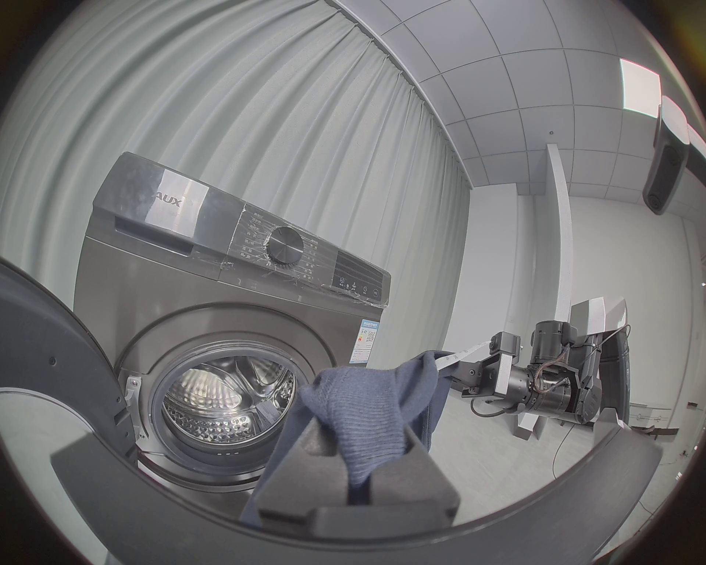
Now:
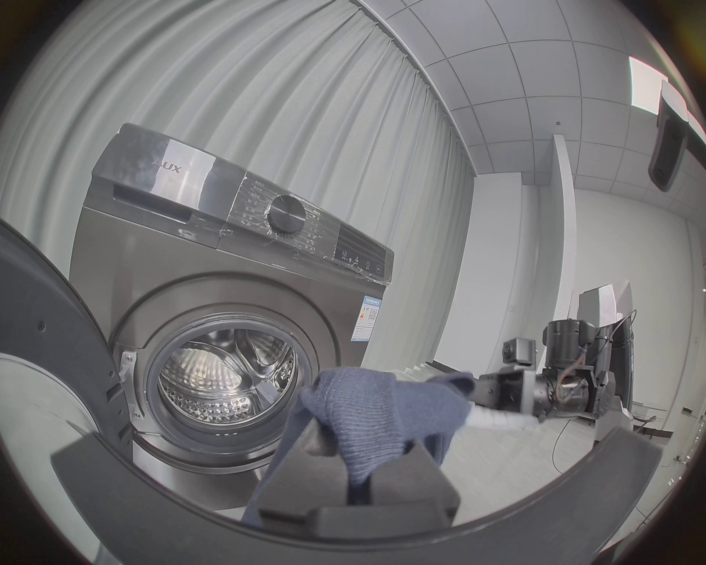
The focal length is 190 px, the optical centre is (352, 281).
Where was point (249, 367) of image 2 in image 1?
[249, 386]
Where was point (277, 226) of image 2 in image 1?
[275, 258]
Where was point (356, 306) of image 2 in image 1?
[354, 330]
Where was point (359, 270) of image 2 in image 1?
[356, 296]
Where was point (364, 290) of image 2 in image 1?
[361, 313]
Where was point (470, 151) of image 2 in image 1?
[465, 165]
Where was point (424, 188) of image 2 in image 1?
[420, 203]
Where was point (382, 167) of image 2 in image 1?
[379, 185]
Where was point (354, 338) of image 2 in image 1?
[353, 360]
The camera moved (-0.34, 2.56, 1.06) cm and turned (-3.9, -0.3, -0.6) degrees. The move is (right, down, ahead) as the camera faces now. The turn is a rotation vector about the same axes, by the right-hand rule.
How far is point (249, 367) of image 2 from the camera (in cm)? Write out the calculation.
In image 1: (249, 386)
Lens distortion: too large to triangulate
Estimated depth ≈ 56.8 cm
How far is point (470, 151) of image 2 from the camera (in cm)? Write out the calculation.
In image 1: (465, 165)
Lens distortion: too large to triangulate
Estimated depth ≈ 209.6 cm
